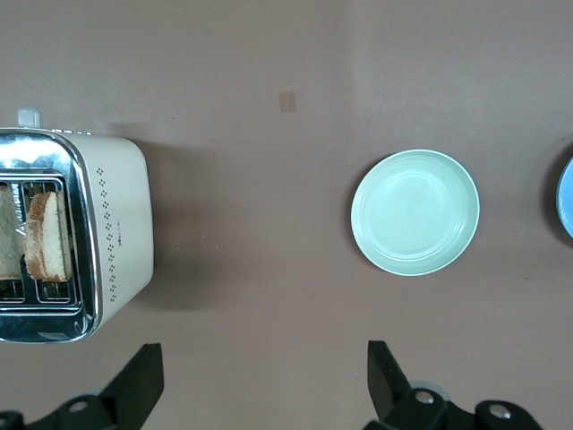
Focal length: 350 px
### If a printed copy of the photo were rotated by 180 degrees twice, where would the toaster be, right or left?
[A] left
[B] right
A

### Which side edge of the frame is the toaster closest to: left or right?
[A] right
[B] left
B

